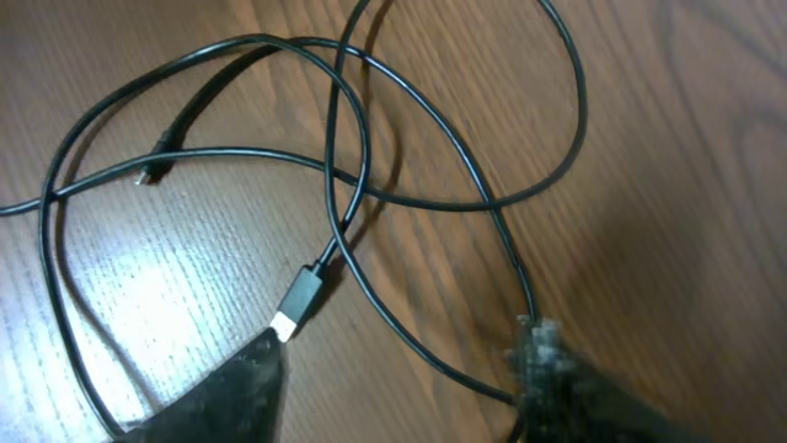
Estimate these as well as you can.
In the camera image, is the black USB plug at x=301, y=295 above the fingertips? Yes
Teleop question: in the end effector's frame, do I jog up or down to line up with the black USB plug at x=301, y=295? Down
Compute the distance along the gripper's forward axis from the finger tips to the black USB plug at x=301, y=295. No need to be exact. About 9 centimetres
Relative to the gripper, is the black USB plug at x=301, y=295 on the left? Yes
